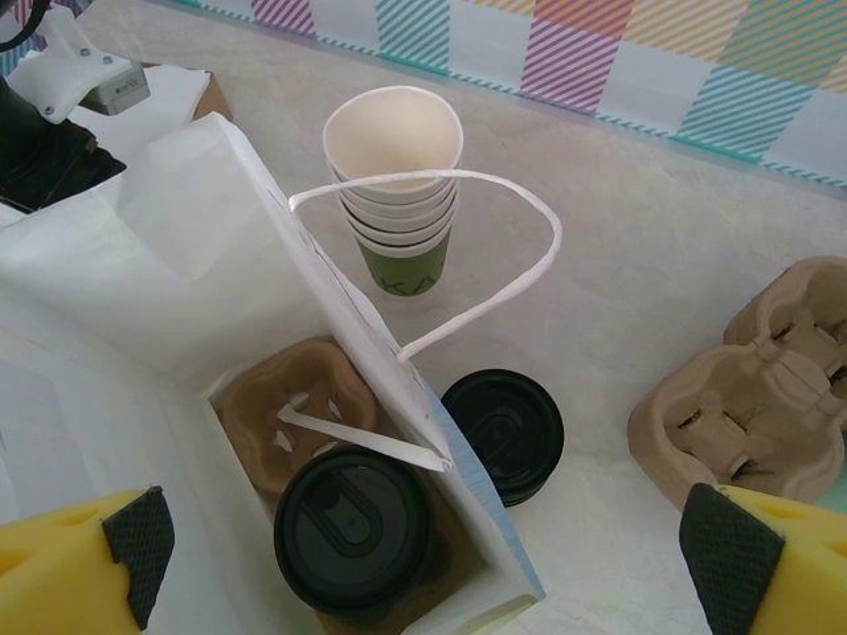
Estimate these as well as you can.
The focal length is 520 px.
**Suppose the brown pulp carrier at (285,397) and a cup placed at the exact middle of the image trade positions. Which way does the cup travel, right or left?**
left

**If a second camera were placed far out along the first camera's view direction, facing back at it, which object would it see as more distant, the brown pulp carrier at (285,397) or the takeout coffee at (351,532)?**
the takeout coffee

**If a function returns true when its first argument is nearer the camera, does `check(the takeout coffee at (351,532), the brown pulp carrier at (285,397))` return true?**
yes

